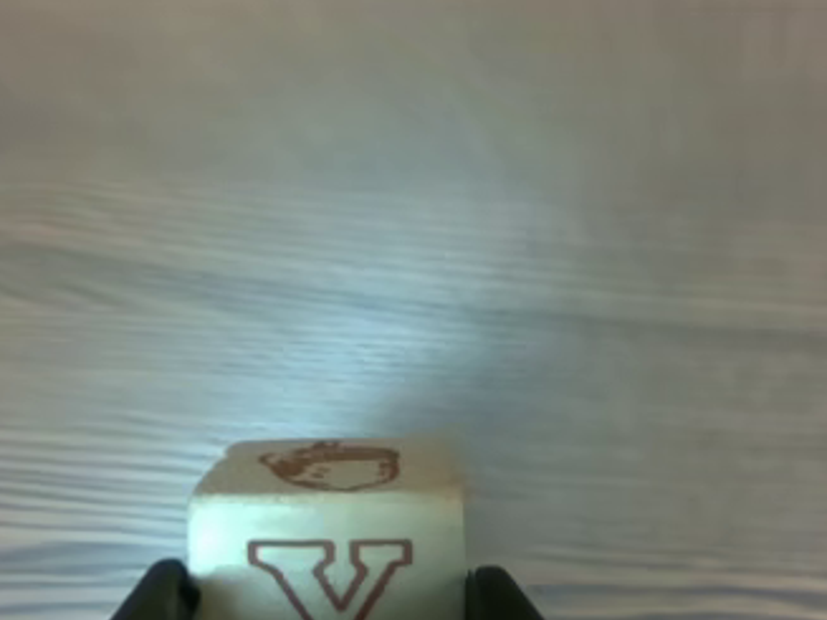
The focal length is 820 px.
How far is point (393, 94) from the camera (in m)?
0.29
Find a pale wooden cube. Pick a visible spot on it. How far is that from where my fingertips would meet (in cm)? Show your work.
Where the fingertips would meet: at (355, 609), depth ≈ 9.5 cm
Pale wooden cube: at (327, 517), depth ≈ 8.5 cm
Ahead = object depth - fingertip depth = 8.5 - 9.5 = -1.0 cm
Right of the fingertips ≈ -0.3 cm
Down from the fingertips ≈ -1.3 cm
Total distance = √(ahead² + right² + down²) = √((-1.0)² + (-0.3)² + (-1.3)²) = 1.7 cm
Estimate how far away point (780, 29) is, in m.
0.29
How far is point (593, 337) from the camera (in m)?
0.28
